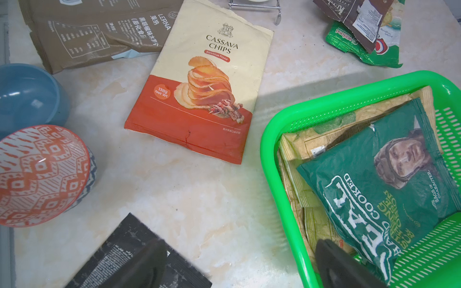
**Question:** Which side border of the image, right or left, has less space between it and the red-patterned bowl at (61, 156)?
**Answer:** left

**Question:** To centre the red-patterned bowl at (61, 156) in the shot, which way should the camera pan, left or right?
**Answer:** left

